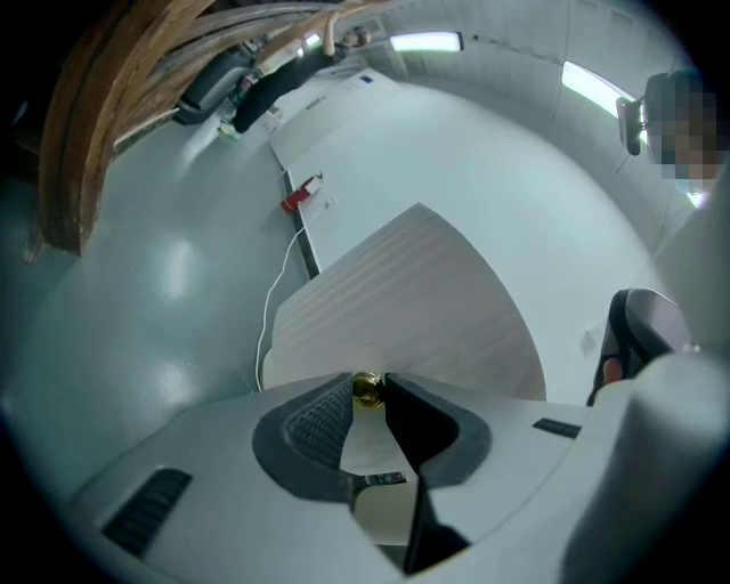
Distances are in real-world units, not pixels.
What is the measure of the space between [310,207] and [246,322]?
46.06 inches

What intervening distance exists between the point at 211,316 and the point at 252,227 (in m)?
0.669

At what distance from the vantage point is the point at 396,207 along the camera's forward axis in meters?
1.060

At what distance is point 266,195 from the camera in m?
1.240

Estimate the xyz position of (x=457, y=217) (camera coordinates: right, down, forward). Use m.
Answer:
(0.523, -0.432, 0.885)

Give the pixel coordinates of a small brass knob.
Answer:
[365,389]

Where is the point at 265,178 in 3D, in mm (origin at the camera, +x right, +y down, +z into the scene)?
(-1001, -1109, 1357)

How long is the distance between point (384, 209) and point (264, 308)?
0.947m

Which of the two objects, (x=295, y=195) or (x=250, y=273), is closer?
(x=250, y=273)

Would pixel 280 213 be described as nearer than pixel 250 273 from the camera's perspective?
No

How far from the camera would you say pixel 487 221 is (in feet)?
2.656

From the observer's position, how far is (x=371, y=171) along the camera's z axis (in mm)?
1217

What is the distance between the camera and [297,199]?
1359mm

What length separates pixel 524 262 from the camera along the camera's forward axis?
69.8 cm

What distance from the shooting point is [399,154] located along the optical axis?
45.07 inches

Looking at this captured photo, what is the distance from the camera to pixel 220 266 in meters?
0.628

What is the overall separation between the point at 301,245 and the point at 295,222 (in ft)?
0.955

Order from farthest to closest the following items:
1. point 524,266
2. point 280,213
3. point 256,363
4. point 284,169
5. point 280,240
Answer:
1. point 284,169
2. point 280,213
3. point 280,240
4. point 524,266
5. point 256,363

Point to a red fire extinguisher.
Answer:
(299, 195)

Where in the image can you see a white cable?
(267, 306)
